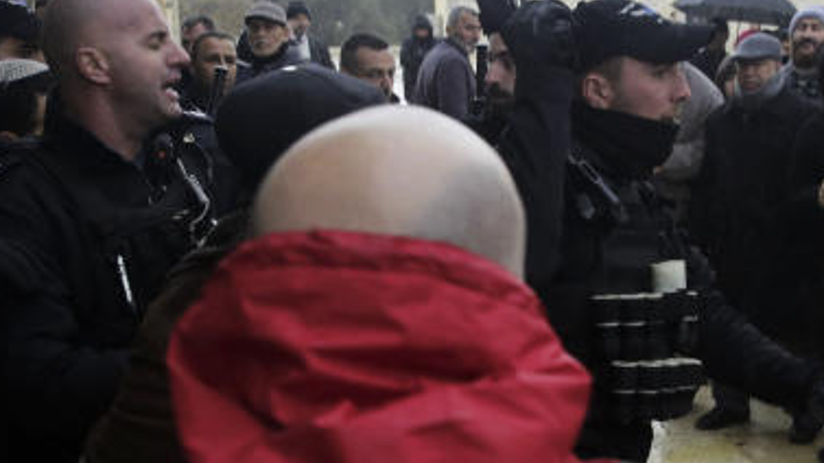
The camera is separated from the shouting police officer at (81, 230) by 2.53 m.
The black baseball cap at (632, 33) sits 2.82 m from the camera.
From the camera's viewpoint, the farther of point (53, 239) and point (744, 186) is point (744, 186).
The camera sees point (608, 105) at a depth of 2.87 m.
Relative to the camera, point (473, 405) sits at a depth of 1.20 m.
